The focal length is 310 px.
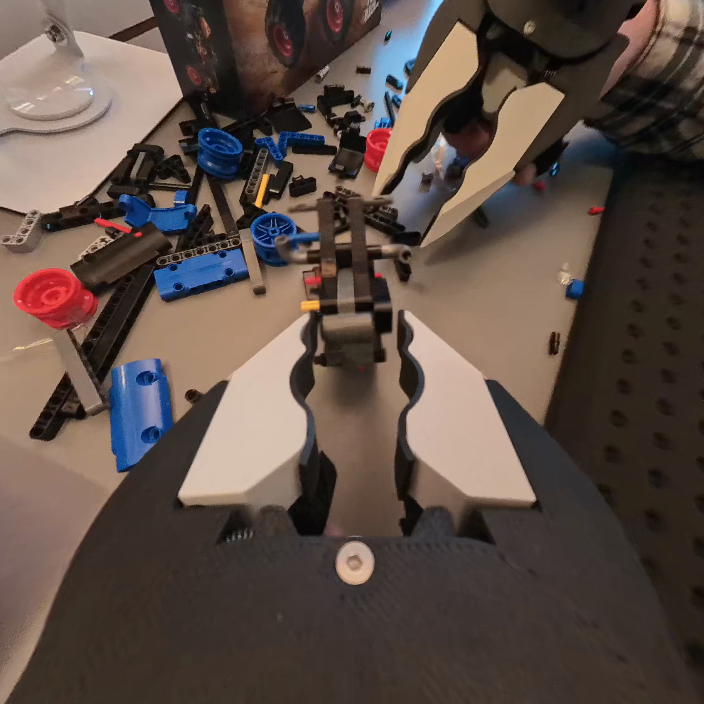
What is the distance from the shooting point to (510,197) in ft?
0.87

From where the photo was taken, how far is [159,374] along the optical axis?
175 millimetres

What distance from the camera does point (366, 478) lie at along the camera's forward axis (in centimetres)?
16.7

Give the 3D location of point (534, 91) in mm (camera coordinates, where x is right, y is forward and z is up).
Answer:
(98, 162, 140)

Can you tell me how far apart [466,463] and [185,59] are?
36.2 cm

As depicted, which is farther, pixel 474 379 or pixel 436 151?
pixel 436 151

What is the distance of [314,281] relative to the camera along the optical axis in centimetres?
19.5

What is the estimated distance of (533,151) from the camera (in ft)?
0.55

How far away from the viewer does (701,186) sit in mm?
257

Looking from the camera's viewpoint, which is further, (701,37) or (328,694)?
(701,37)

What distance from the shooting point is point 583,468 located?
159 mm

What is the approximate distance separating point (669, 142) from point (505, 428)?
13.20 inches

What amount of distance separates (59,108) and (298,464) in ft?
1.20

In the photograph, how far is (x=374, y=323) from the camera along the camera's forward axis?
13.4 cm

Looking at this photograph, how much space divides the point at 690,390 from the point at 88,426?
33.9 centimetres

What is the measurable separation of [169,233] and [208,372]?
0.380ft

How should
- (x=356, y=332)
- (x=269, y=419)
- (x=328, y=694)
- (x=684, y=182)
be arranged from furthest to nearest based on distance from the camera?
(x=684, y=182), (x=356, y=332), (x=269, y=419), (x=328, y=694)

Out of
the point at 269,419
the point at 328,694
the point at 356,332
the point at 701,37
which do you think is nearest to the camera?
the point at 328,694

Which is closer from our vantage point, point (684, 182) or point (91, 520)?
point (91, 520)

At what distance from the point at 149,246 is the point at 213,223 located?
0.05 metres

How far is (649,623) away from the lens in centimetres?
4.6

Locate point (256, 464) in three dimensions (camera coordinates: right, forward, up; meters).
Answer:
(-0.021, 0.069, -0.025)

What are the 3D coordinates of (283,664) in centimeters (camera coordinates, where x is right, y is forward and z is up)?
(-0.9, 4.1, -4.0)
